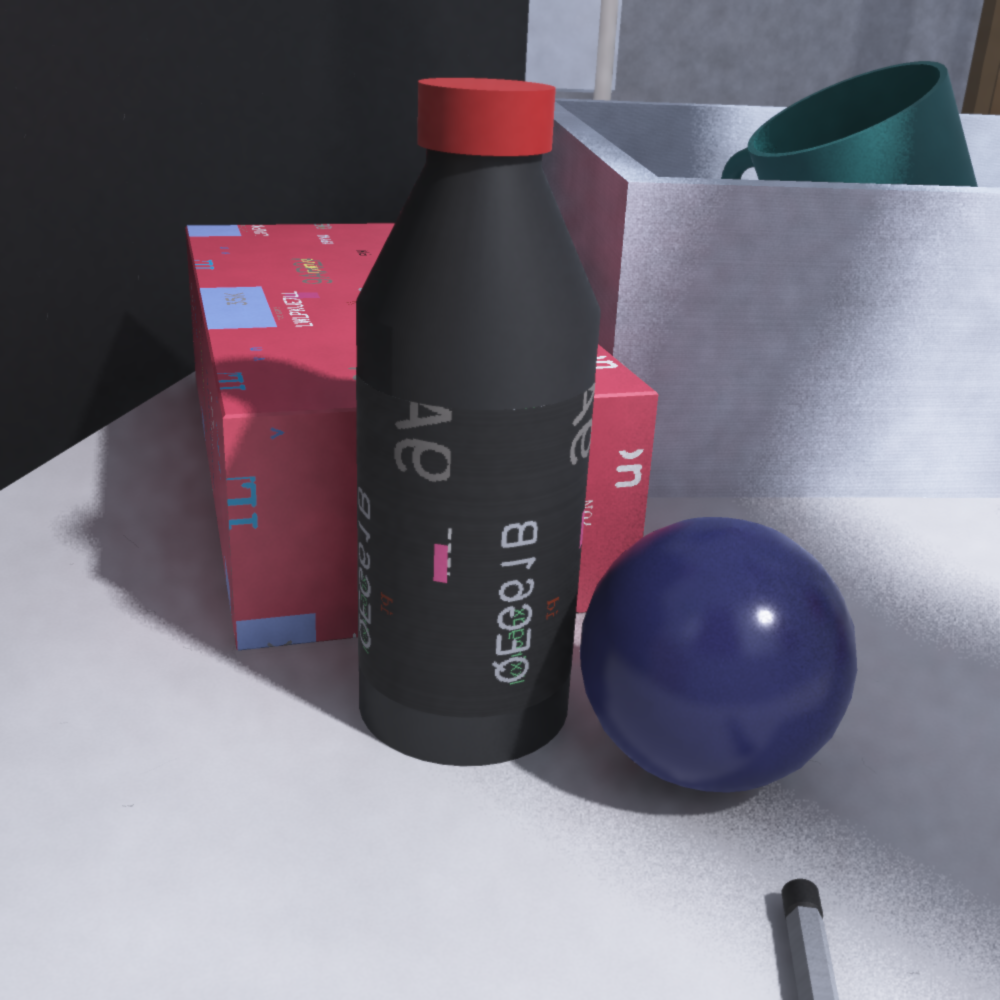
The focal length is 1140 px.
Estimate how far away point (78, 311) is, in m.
0.547
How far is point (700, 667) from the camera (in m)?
0.250
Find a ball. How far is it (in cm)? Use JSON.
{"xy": [718, 654], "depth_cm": 24.9}
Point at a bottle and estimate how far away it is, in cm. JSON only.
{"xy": [473, 438], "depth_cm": 25.3}
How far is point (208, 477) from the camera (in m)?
0.446
